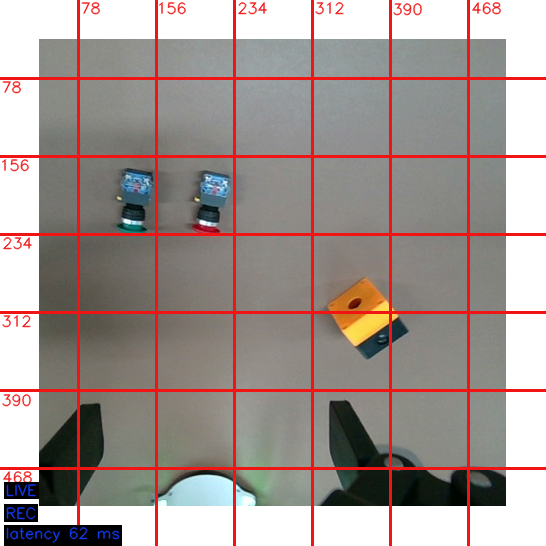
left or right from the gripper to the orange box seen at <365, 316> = right
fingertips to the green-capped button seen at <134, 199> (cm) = 36.5
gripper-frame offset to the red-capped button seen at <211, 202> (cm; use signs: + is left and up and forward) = +2.5, +10.4, +33.7
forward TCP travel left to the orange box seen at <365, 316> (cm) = 34.5
